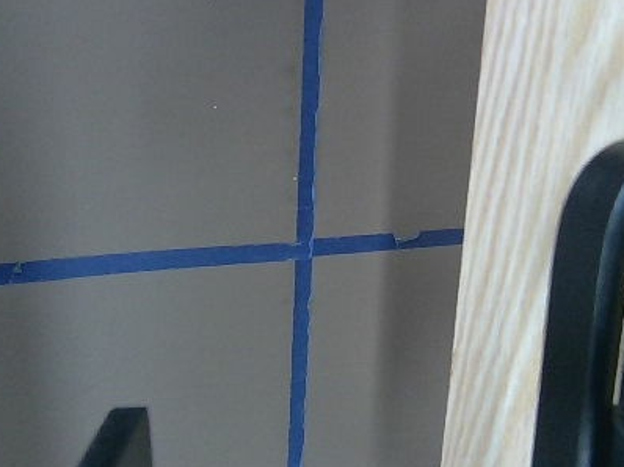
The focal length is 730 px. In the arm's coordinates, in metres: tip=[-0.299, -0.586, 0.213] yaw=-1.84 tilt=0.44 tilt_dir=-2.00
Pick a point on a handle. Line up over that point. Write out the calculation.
Handle: pixel (585, 390)
Going straight down, the gripper lands at: (161, 217)
Error right in the picture ~ 0.026 m
Error up in the picture ~ 0.018 m (as if seen from straight overhead; perspective puts the point's pixel below the landing spot)
Picture right, in the arm's axes = (cos(yaw), sin(yaw)) = (cos(-1.84), sin(-1.84)) = (-0.266, -0.964)
Picture up, in the arm's axes = (-sin(yaw), cos(yaw)) = (0.964, -0.266)
Move = error right * picture right + error up * picture up = 0.026 * (-0.266, -0.964) + 0.018 * (0.964, -0.266) = (0.010, -0.030) m
Target = tip + move = (-0.299, -0.586) + (0.010, -0.030) = (-0.289, -0.616) m
Length of the move = sqrt(0.010**2 + (-0.030)**2) = 0.032 m
Already lined up (within 0.02 m)? 0.032 >= 0.02, so no
